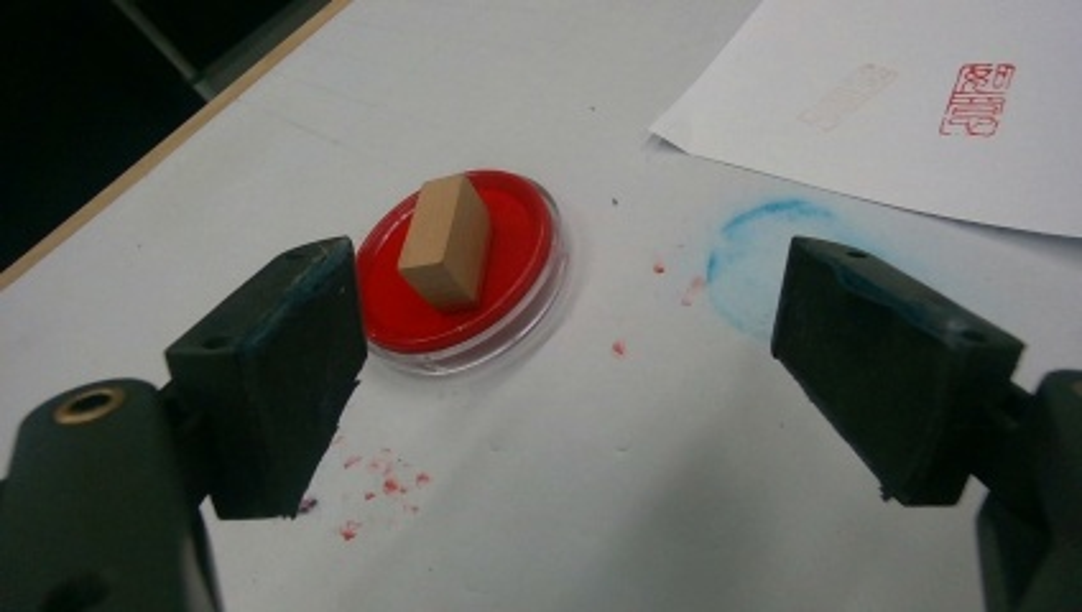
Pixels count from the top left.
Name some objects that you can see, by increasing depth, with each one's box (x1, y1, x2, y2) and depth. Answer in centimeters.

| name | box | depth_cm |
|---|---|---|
| wooden block | [398, 173, 490, 311] | 15.4 |
| white paper sheet | [651, 0, 1082, 237] | 16.1 |
| red ink pad | [357, 171, 567, 375] | 17.2 |

